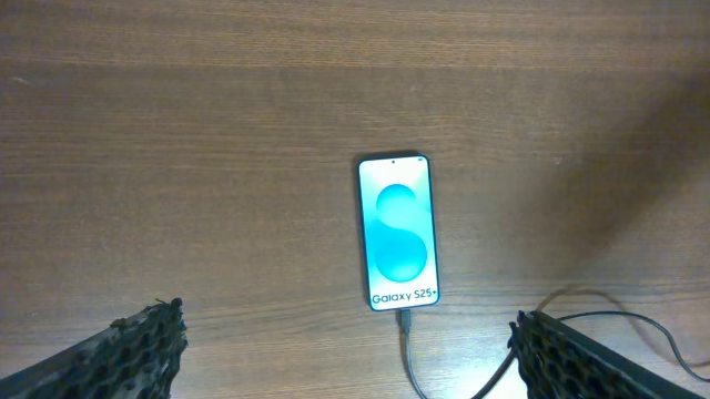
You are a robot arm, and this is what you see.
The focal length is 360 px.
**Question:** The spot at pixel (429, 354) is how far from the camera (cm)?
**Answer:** 39.3 cm

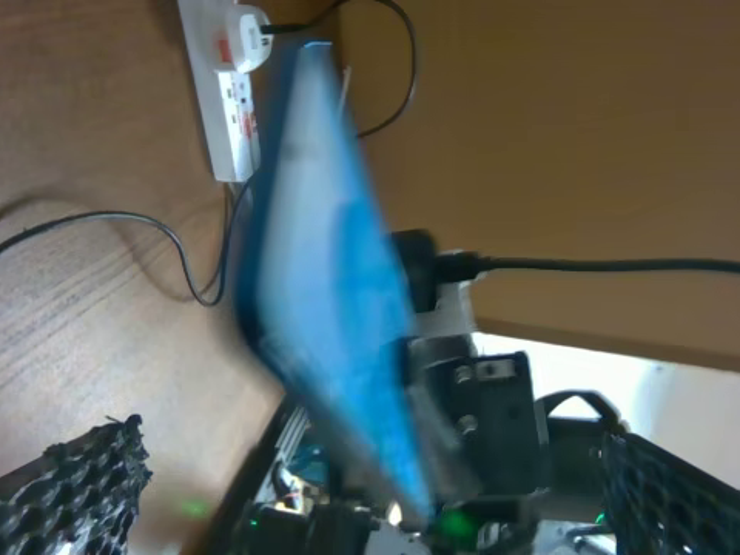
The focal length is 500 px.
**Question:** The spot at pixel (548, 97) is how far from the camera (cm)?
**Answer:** 72.3 cm

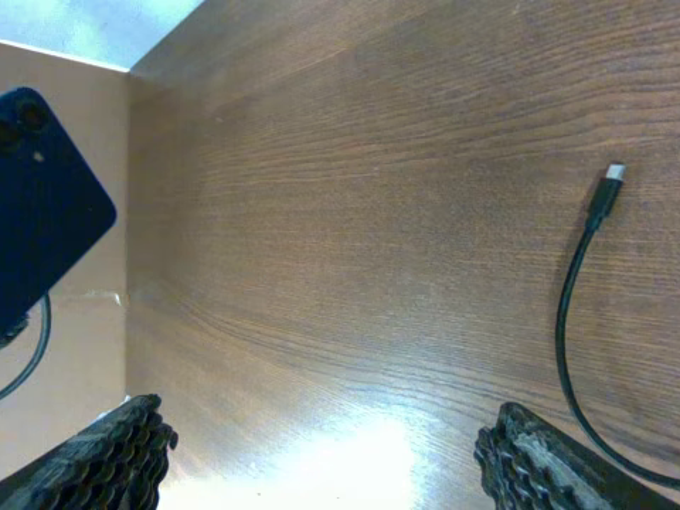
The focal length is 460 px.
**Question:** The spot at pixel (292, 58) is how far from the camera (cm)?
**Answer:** 44.3 cm

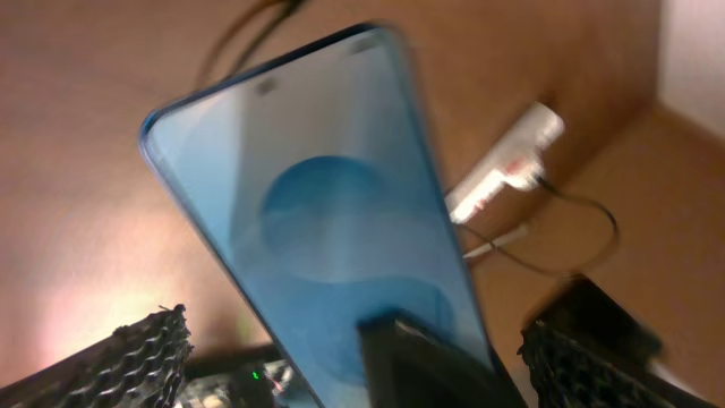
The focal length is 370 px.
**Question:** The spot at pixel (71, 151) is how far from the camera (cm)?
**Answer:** 22.5 cm

